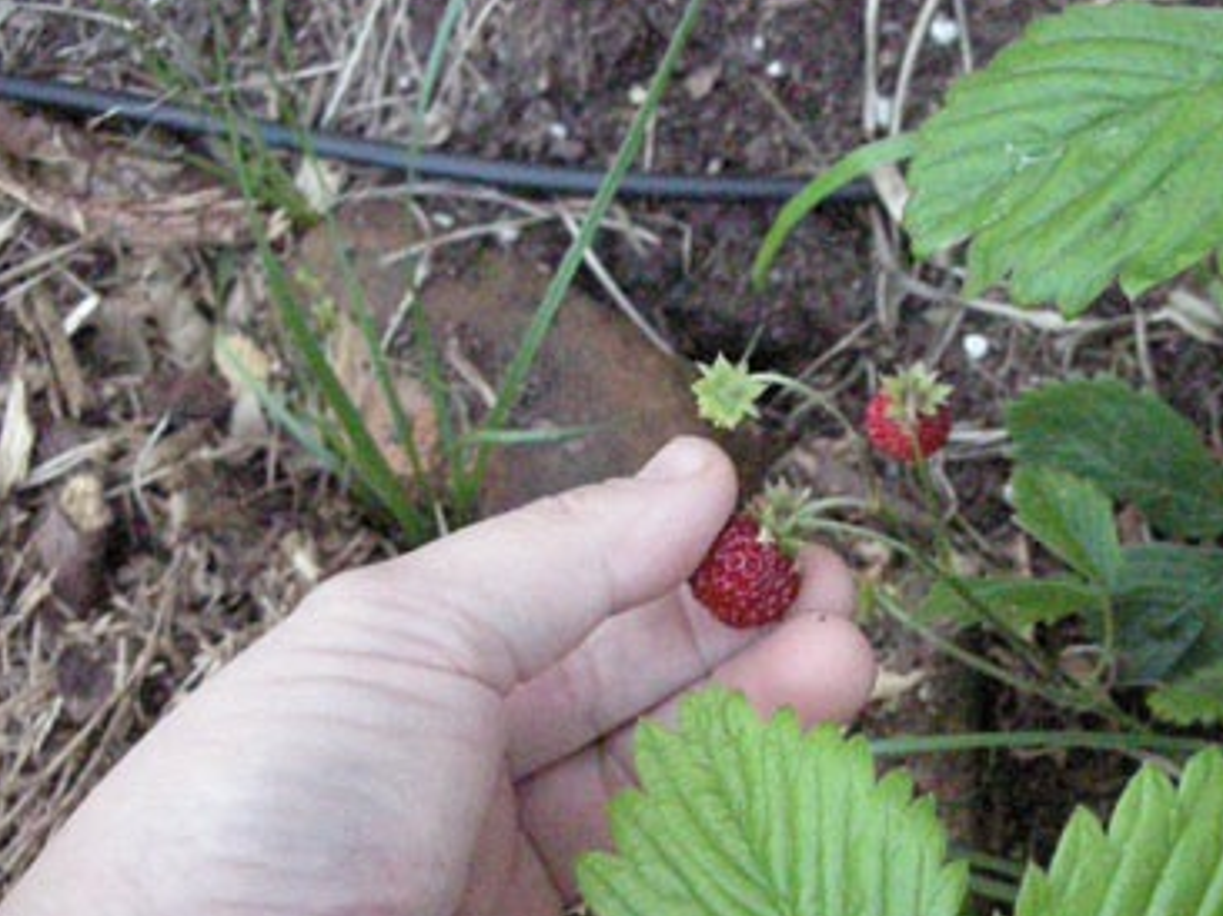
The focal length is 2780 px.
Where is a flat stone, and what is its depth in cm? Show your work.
Location: (476, 352)
Edges: (299, 265), (746, 483)
Size in the image = √((746 − 299)² + (483 − 265)²) = 497 px
True size ≈ 10.1 cm
Distance = focal length × true size ÷ size in the image = 2780 × 10.1 ÷ 497 = 56.5 cm
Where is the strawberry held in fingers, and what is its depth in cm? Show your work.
Location: (753, 563)
Edges: (726, 623), (790, 489)
Size in the image = √((790 − 726)² + (623 − 489)²) = 148 px
True size ≈ 2.3 cm
Distance = focal length × true size ÷ size in the image = 2780 × 2.3 ÷ 148 = 43.2 cm
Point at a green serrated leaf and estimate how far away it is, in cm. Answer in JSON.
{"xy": [1134, 152], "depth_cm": 38.7}
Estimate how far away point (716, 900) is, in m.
0.370
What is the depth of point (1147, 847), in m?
0.354
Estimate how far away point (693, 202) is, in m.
0.576
